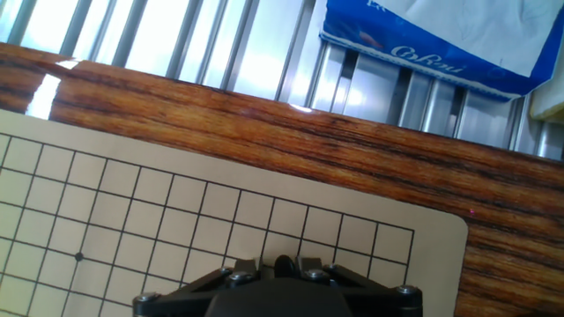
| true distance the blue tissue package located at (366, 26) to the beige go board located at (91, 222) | 22.0cm. |
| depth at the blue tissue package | 24.6cm. |
